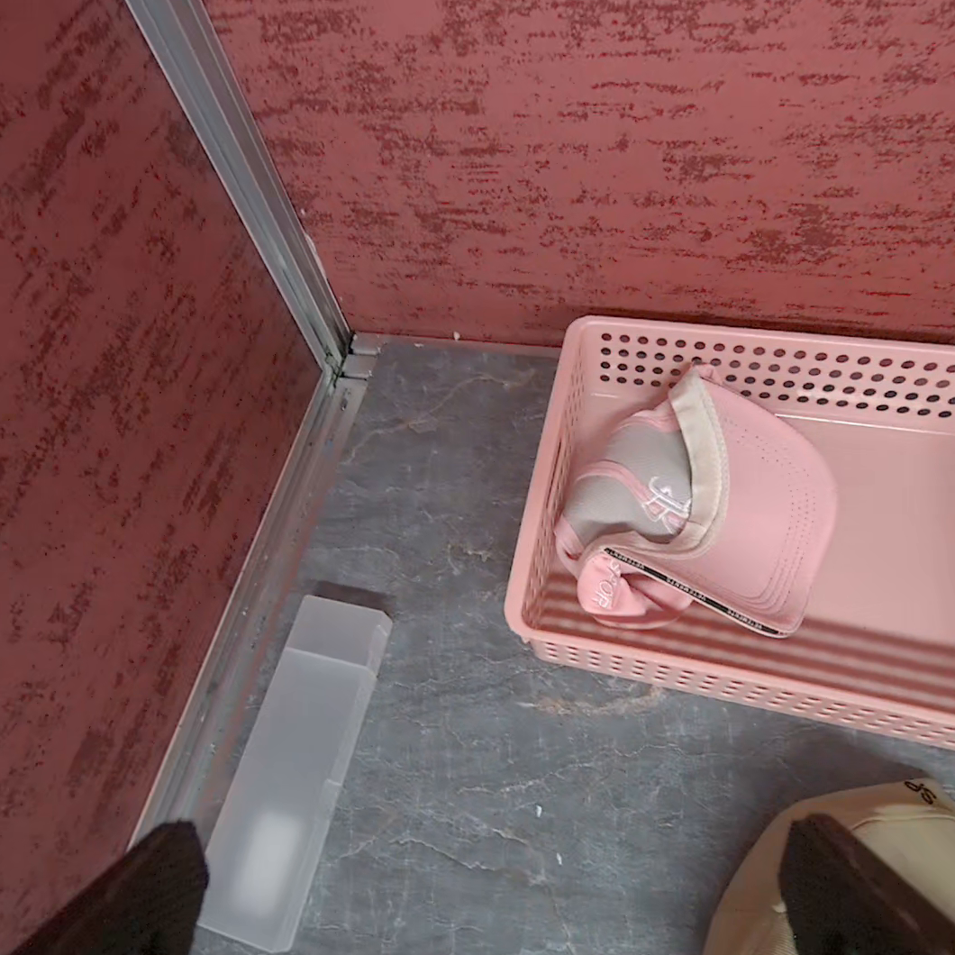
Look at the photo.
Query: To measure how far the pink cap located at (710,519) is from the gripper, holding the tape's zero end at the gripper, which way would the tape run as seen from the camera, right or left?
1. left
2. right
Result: 2
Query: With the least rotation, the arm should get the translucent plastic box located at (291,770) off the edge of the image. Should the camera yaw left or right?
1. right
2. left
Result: 1
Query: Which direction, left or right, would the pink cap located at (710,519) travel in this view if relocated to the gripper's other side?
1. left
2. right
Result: 1
